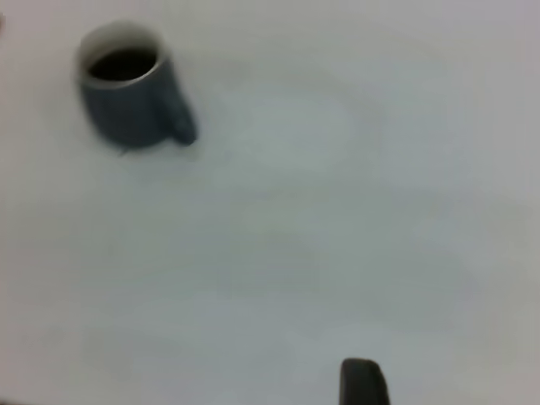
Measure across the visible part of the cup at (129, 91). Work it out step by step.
Real span ~ 9.1 cm
Opposite edges: (86, 108), (174, 74)
Apparent span = sqrt((174 - 86)**2 + (108 - 74)**2) = 94 px
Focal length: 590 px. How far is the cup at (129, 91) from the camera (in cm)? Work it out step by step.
Depth = focal length * real span / apparent span = 590 * 9.1 / 94 = 57.1 cm
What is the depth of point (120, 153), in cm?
58.8
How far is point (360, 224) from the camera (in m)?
0.55
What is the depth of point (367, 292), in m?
0.51
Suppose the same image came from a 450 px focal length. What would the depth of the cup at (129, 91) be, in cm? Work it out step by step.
Depth = focal length * real span / apparent span = 450 * 9.1 / 94 = 43.6 cm
